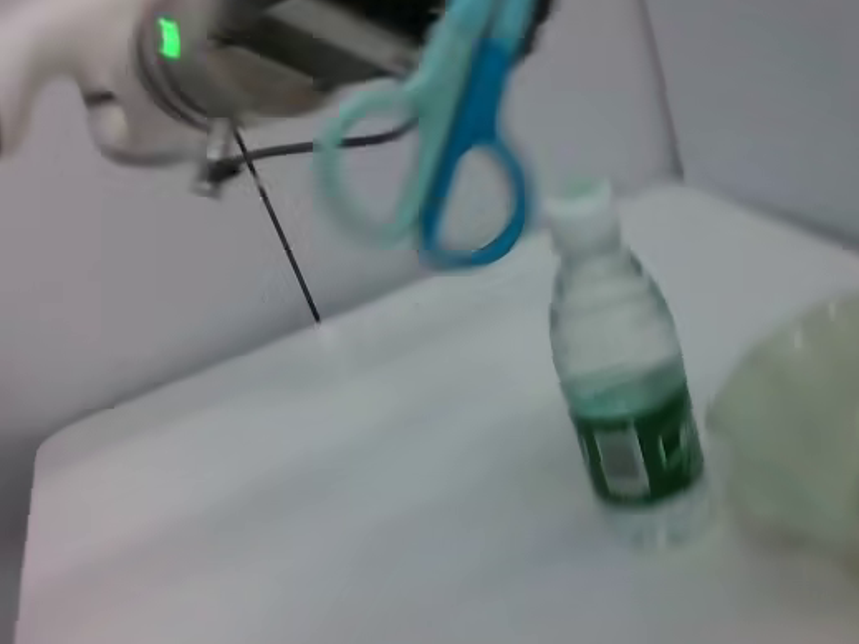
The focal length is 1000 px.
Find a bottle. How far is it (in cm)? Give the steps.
Position in the image: (614, 341)
Opposite edges: (561, 385), (680, 351)
Span in the image = √((680 − 561)² + (385 − 351)²) = 124 px
Actual span ≈ 5.8 cm
Distance = focal length × actual span ÷ span in the image = 1000 × 5.8 ÷ 124 = 46.8 cm
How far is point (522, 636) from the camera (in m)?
0.473
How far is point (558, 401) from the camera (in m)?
0.646
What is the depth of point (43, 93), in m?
0.740
